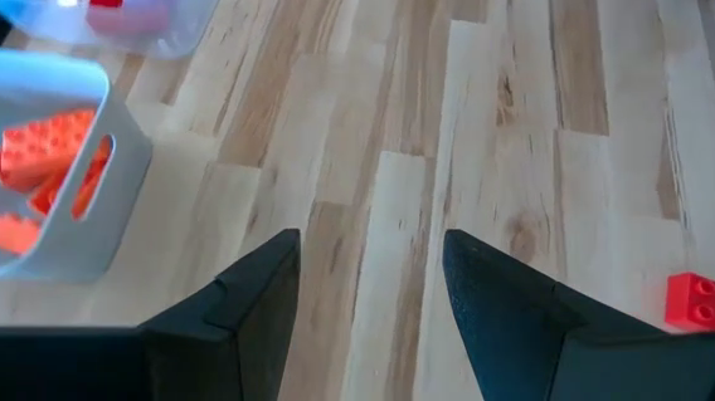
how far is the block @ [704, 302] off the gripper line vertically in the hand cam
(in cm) 10.0 cm down
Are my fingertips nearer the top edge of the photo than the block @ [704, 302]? yes
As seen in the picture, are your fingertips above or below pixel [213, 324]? above
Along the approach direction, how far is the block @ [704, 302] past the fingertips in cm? about 11.2 cm
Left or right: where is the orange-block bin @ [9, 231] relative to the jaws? left
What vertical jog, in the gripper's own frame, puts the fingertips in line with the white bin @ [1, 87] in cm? 1.7 cm up
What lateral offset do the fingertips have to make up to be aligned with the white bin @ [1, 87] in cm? 26.9 cm left
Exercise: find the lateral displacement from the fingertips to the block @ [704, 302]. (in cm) 21.3 cm right
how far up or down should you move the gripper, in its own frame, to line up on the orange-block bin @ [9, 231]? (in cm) 6.8 cm down
